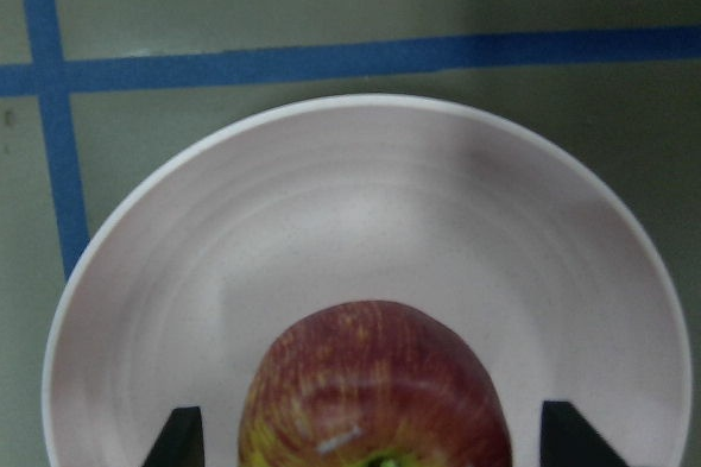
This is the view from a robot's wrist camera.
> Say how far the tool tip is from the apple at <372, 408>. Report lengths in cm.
4.2cm
